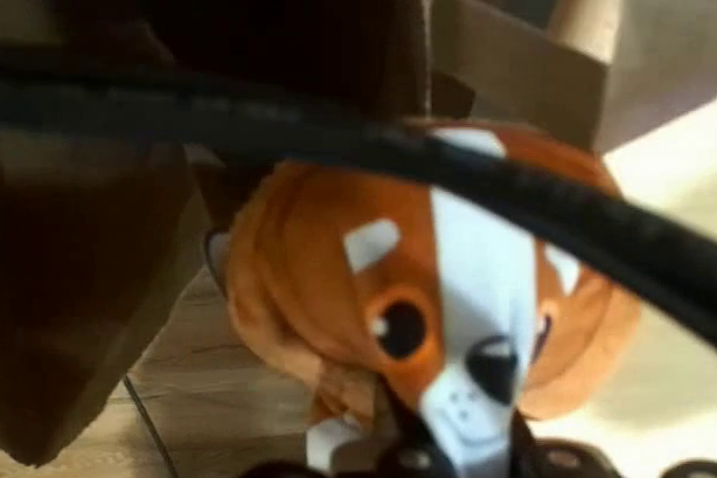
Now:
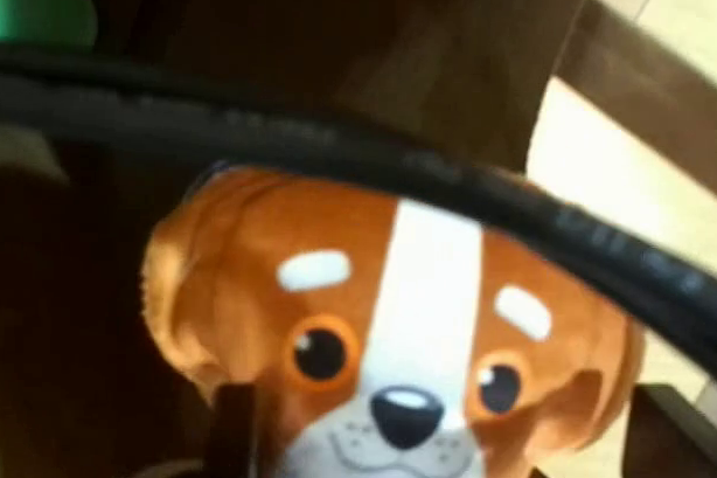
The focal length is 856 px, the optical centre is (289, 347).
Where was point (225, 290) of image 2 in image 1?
moved
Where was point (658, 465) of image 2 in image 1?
moved
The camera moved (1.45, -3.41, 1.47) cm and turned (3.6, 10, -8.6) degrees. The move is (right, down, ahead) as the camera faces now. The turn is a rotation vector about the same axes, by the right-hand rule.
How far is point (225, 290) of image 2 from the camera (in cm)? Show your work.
In image 1: it moved, so can't triangulate
Depth by eye ~ 13.6 cm
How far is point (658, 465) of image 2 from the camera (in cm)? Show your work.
In image 1: it moved, so can't triangulate
Depth by eye ~ 15.5 cm
